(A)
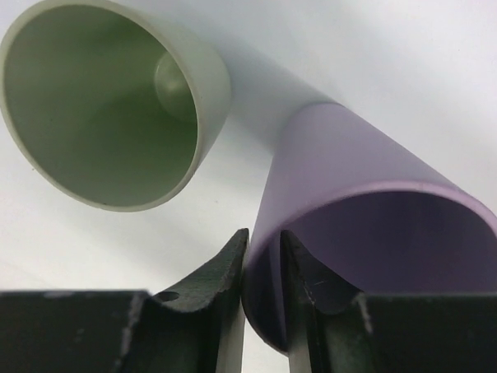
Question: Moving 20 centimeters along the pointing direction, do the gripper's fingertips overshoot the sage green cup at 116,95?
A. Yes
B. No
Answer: A

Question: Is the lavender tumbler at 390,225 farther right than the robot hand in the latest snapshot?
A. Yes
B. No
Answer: A

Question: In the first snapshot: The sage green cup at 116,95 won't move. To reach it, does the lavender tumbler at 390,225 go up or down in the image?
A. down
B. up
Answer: B

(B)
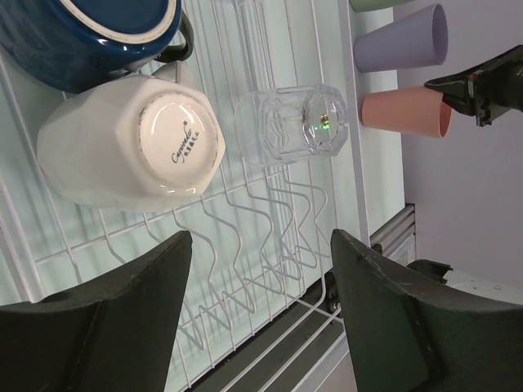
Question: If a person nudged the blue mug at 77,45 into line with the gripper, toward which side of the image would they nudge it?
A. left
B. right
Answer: B

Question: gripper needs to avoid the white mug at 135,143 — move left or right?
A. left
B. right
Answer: B

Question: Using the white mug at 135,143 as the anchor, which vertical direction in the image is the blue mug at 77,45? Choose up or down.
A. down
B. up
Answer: B

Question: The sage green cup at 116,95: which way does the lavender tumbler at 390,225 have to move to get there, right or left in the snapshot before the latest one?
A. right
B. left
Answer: B

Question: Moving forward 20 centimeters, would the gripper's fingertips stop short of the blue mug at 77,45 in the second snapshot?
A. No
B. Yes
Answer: A

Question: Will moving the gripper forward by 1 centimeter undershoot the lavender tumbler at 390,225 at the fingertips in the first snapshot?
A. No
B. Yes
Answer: B

